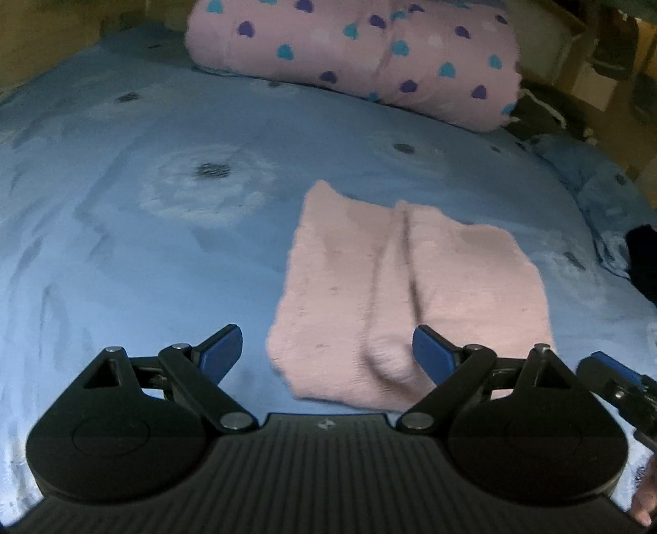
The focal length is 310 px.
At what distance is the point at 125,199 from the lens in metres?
0.30

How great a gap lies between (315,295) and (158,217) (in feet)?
0.64

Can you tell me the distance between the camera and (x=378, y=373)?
7.61 inches

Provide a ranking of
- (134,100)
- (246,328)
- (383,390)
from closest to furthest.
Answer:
(383,390), (246,328), (134,100)

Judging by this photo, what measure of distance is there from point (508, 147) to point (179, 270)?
0.91 meters

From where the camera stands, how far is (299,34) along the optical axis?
54.9cm

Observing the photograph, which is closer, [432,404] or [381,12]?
[432,404]

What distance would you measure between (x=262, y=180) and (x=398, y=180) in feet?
0.68

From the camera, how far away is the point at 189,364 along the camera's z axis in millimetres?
85

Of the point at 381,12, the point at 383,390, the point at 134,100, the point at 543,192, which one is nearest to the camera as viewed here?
the point at 383,390

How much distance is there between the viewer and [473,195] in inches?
18.93

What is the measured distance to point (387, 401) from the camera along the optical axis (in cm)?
19.6

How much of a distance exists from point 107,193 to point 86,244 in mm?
86

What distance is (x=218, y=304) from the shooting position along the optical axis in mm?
244

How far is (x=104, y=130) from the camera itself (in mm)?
394

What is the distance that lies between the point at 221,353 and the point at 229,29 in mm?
726

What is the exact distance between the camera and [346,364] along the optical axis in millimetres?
203

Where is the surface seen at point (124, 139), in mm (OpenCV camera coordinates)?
(-326, -191, 385)

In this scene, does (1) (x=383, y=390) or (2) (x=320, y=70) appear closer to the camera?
(1) (x=383, y=390)

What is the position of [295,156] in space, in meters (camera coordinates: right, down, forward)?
(-0.050, -0.149, 0.432)

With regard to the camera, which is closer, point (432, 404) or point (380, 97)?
point (432, 404)

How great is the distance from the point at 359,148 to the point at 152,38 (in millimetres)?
1118

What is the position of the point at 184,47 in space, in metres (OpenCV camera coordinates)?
(-0.534, -0.782, 0.845)
